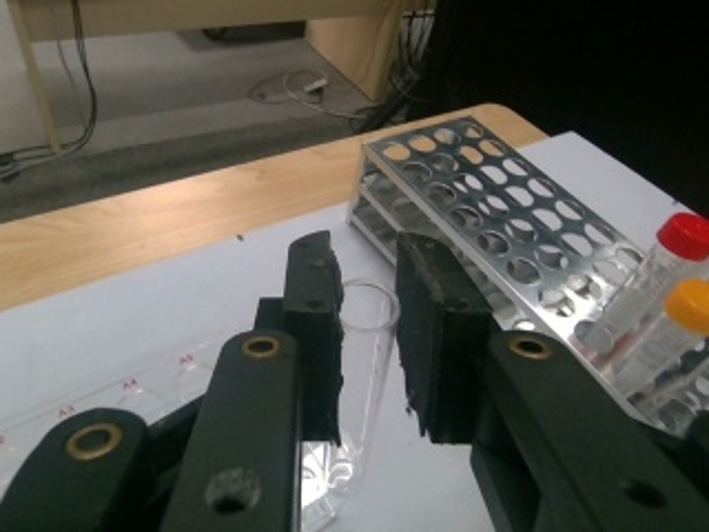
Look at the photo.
| 3D distance between pixel (27, 357) and pixel (512, 302) | 0.269 m. |
| distance pixel (630, 149) to pixel (100, 202) | 1.075 m. |
| line length pixel (566, 72) to pixel (291, 408) | 1.282 m. |
